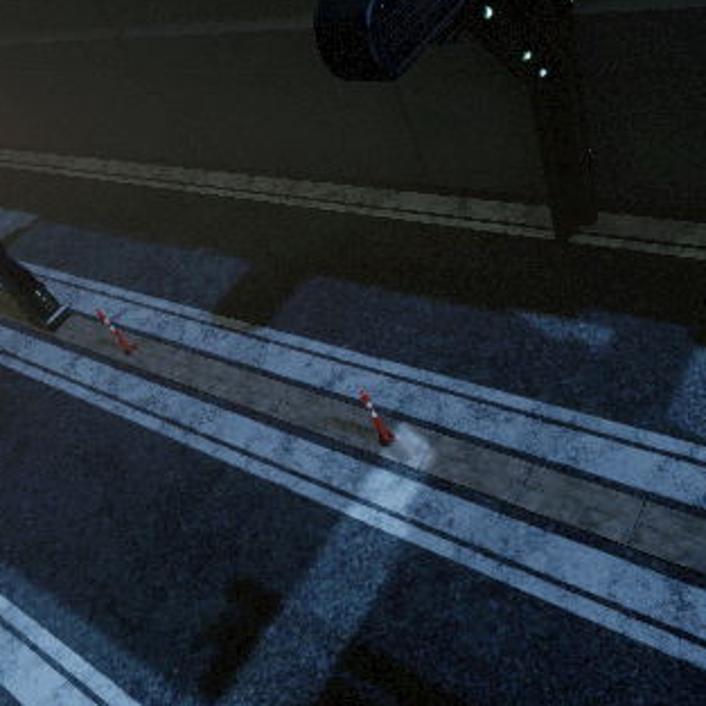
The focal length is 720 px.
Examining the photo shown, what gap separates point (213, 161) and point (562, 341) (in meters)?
9.46

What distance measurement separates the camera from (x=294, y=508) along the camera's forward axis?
8832 mm

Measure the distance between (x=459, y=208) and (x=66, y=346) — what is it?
7.26 meters

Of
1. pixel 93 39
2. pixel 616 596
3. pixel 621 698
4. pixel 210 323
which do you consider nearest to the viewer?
pixel 621 698

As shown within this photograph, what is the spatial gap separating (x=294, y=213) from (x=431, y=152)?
9.65 feet

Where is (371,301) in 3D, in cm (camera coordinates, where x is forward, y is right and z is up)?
(1094, 28, 79)

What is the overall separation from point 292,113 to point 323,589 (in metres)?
8.57

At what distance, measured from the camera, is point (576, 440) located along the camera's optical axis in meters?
8.10

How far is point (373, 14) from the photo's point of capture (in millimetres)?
5688

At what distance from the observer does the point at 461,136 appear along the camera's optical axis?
36.6 feet

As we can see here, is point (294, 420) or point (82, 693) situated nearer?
point (82, 693)

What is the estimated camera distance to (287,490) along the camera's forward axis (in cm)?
905

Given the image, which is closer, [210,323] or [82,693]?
[82,693]

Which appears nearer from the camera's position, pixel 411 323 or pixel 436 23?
pixel 436 23

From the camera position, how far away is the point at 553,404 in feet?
28.0

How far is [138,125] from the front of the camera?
16.1 m

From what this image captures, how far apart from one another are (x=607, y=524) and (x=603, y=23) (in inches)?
226

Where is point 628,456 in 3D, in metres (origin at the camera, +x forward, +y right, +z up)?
(7.75, 3.00, -1.13)

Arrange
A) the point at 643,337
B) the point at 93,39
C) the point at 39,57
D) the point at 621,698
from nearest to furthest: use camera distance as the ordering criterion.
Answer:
1. the point at 621,698
2. the point at 643,337
3. the point at 93,39
4. the point at 39,57

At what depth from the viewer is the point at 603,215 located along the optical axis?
10462mm

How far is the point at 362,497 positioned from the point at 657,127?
19.8ft

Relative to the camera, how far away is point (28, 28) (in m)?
15.3

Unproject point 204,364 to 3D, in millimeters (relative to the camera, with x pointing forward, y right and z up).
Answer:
(11251, -2287, -172)
